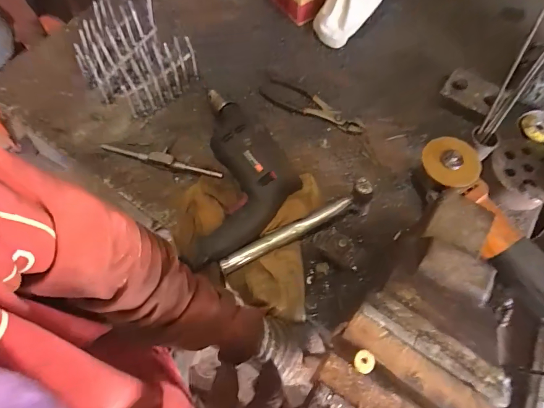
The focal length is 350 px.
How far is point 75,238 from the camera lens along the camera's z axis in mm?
315

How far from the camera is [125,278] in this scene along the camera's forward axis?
357 millimetres

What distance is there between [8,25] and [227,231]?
114.8cm

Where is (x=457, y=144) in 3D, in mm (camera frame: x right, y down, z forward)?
(263, -84, 489)

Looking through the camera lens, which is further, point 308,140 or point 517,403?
point 517,403

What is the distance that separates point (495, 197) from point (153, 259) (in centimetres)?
50.8

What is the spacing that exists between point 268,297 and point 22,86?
1.800 feet

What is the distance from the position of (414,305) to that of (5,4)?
1437 mm

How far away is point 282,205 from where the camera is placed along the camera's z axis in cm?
50.4

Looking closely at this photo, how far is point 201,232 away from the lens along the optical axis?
496 millimetres

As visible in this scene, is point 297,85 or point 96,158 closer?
point 96,158

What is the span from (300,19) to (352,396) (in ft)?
2.132

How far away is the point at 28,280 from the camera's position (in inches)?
12.07

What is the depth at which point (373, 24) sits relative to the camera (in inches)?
26.57

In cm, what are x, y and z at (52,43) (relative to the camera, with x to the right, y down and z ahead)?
(-39.3, -28.7, 61.8)

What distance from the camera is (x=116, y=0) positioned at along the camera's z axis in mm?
695

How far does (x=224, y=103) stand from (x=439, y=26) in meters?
0.494

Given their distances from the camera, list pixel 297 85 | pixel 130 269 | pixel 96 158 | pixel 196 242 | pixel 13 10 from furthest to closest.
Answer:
pixel 13 10
pixel 297 85
pixel 96 158
pixel 196 242
pixel 130 269

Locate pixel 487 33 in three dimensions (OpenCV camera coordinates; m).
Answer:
(0.455, -0.360, 0.730)

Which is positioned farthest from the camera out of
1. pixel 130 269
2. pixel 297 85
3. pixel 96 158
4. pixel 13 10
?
pixel 13 10

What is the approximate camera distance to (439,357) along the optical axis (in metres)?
0.265

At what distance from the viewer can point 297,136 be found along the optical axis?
0.604 meters

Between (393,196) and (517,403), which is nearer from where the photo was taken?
(393,196)
